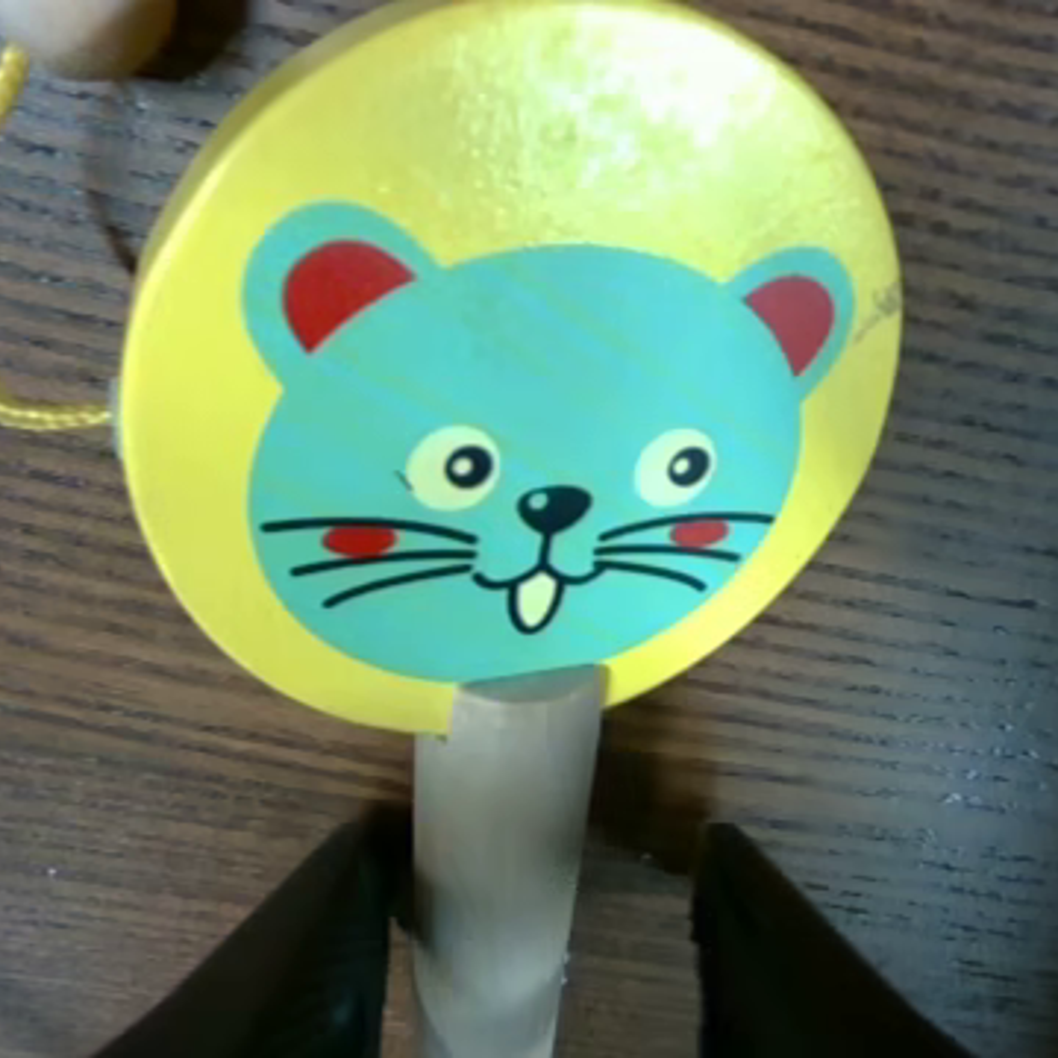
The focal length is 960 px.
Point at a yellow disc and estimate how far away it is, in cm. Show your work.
Location: (518, 321)
Edges: (124, 365), (894, 365)
Size in pixels = 894 - 124 = 770 px
True size ≈ 4.9 cm
Distance = focal length · true size / size in pixels = 960 · 4.9 / 770 = 6.1 cm
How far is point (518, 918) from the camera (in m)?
0.08
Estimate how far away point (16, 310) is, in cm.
7.6
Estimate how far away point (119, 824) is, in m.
0.10
